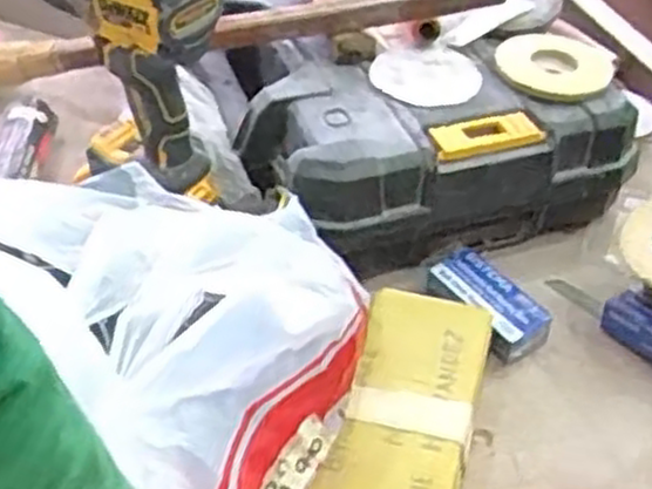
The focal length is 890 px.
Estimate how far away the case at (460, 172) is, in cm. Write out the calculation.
Endpoints: (239, 162), (640, 144)
Real size ≈ 34.7 cm
Size in the image = √((640 - 239)² + (162 - 144)²) = 401 px
Distance = focal length × real size / size in the image = 890 × 34.7 / 401 = 77.0 cm
